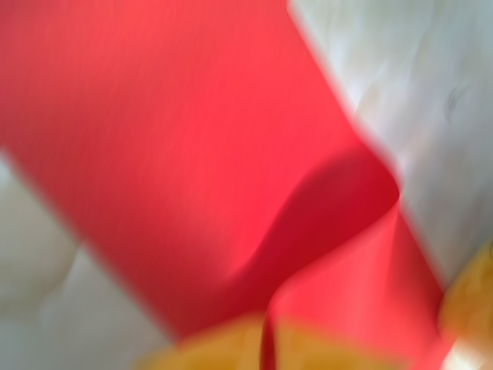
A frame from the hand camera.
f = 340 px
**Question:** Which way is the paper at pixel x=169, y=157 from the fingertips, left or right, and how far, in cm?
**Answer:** Left 3 cm

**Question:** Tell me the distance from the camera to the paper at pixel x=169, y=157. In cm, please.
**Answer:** 10 cm

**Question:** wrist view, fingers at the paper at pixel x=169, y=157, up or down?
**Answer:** Up

